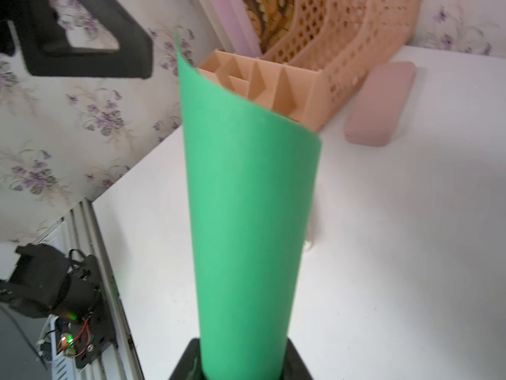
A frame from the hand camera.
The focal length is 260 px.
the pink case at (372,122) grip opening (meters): 0.08
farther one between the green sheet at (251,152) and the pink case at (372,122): pink case
